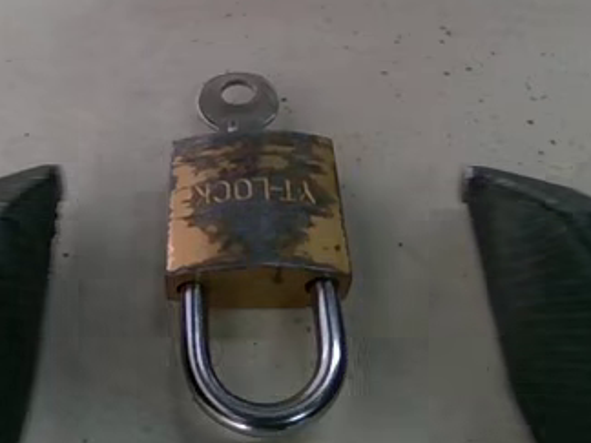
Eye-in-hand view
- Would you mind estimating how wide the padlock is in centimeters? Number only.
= 2.2
